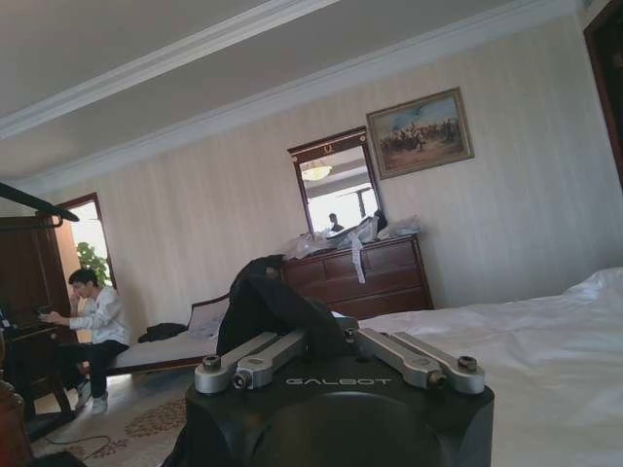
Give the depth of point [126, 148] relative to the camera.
Approx. 417.8 centimetres
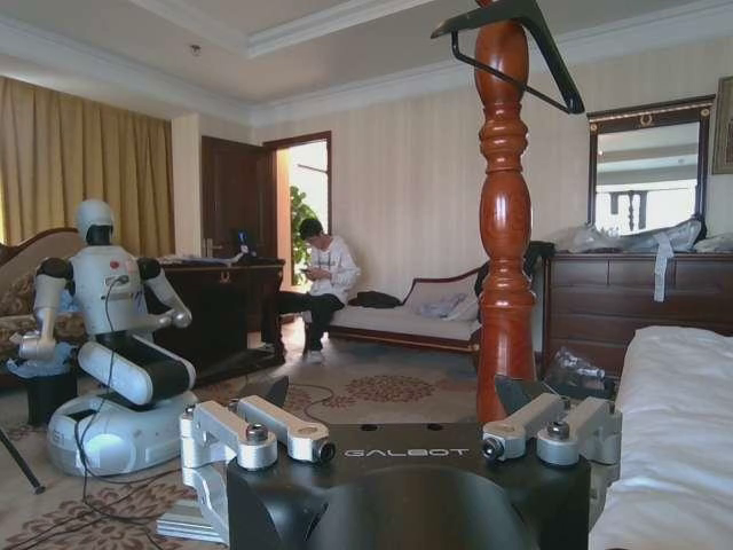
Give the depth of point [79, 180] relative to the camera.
Approx. 426.2 centimetres
